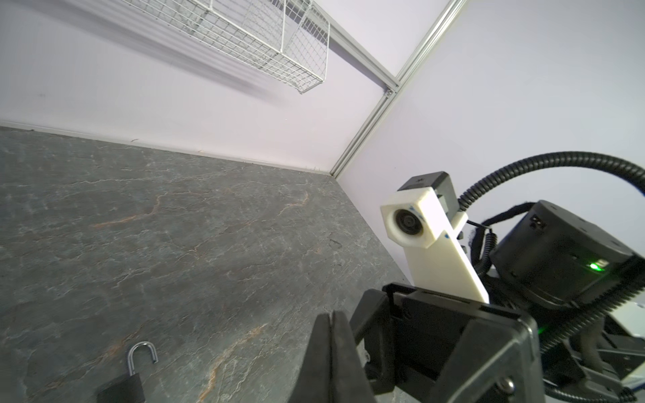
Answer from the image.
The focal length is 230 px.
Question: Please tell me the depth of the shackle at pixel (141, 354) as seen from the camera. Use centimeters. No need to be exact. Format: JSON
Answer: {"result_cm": 27}

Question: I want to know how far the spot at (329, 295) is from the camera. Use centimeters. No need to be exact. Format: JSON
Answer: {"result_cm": 49}

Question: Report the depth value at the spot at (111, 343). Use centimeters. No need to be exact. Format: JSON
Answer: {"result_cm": 26}

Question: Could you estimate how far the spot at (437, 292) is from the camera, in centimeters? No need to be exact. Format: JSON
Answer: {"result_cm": 16}

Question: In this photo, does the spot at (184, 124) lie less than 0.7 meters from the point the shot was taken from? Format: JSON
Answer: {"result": true}

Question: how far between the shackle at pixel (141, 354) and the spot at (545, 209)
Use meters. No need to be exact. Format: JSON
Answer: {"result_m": 0.42}

